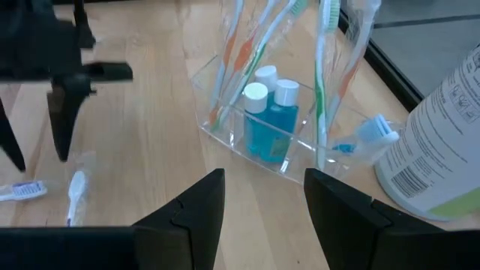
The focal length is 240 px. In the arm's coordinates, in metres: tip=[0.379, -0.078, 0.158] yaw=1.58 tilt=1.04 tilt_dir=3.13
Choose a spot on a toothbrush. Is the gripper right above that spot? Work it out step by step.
Toothbrush: at (77, 188)
Spot straight below the gripper: (248, 258)
Gap right in the image ≈ -0.175 m
Gap up in the image ≈ 0.061 m
Image right, in the arm's axes = (cos(yaw), sin(yaw)) = (cos(1.58), sin(1.58)) = (-0.009, 1.000)
Image up, in the arm's axes = (-sin(yaw), cos(yaw)) = (-1.000, -0.009)
Move = gap right * image right + gap up * image up = -0.175 * (-0.009, 1.000) + 0.061 * (-1.000, -0.009) = (-0.059, -0.176) m
Target = tip + move = (0.379, -0.078) + (-0.059, -0.176) = (0.320, -0.254) m
Length of the move = sqrt((-0.059)^2 + (-0.176)^2) = 0.186 m
Lined up (within 0.02 m)? 0.186 >= 0.02, so no
